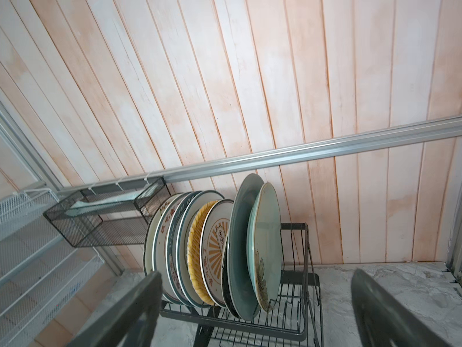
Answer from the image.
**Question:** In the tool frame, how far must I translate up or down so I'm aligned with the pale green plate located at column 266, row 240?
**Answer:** down: 6.8 in

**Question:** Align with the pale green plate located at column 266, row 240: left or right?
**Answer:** right

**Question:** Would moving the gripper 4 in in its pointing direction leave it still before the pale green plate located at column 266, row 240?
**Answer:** yes

